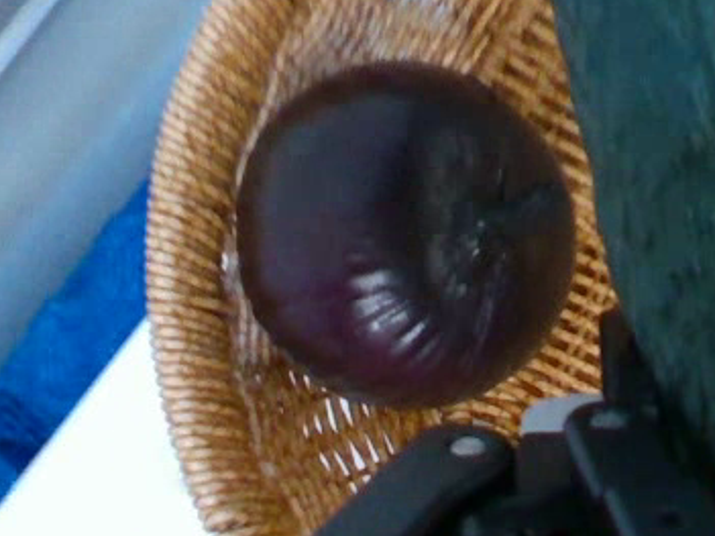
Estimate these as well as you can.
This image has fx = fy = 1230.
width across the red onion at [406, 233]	77 mm
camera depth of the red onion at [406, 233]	262 mm
